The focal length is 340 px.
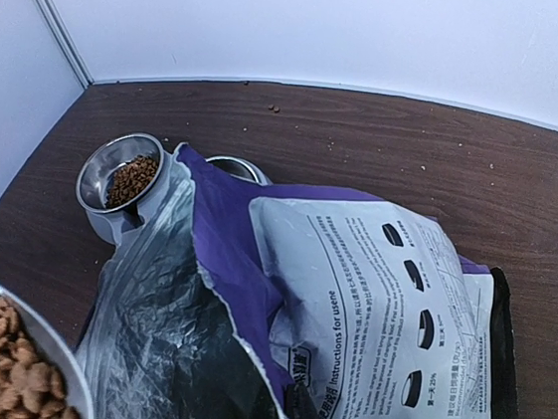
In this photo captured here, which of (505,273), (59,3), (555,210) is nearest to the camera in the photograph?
(505,273)

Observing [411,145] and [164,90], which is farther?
[164,90]

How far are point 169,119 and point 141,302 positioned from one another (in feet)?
1.609

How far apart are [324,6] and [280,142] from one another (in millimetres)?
242

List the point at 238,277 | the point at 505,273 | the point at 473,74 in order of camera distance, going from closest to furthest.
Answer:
the point at 238,277, the point at 505,273, the point at 473,74

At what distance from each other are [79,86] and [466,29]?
895 mm

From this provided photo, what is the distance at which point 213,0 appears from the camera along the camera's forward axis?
0.519 m

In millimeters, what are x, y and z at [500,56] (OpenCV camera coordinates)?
(363, -253, 431)

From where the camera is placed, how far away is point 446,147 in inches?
18.01

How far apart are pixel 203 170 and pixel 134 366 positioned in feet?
0.335

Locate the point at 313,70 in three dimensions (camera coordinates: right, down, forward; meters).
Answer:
(0.064, -0.256, 0.583)

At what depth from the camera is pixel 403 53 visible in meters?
0.499

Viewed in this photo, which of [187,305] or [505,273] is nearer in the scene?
[187,305]

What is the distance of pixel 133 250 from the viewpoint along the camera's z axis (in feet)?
0.516

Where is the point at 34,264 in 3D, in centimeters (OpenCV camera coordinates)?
(-39.0, 8.5, 43.4)

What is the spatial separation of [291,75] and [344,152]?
0.230m

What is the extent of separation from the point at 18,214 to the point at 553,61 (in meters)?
0.986

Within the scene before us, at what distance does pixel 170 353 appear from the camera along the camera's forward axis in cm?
15.3

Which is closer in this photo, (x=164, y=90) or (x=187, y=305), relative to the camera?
(x=187, y=305)

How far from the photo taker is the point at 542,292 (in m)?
0.311

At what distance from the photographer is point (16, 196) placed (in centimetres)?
53.7

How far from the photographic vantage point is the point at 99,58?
69.1cm

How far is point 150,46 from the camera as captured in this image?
0.634 m
